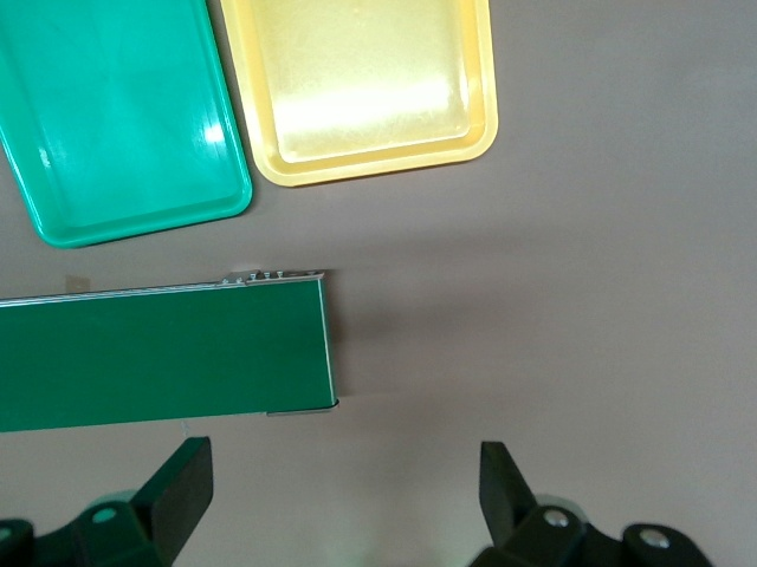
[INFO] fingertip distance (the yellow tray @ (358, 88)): 0.43 m.
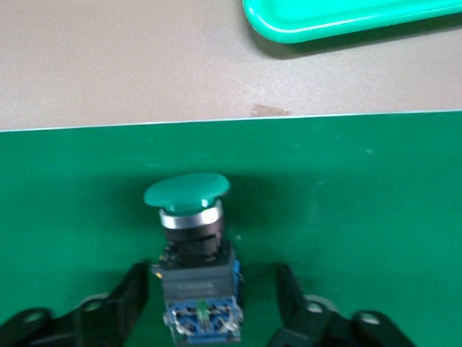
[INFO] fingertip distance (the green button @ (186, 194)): 0.06 m.
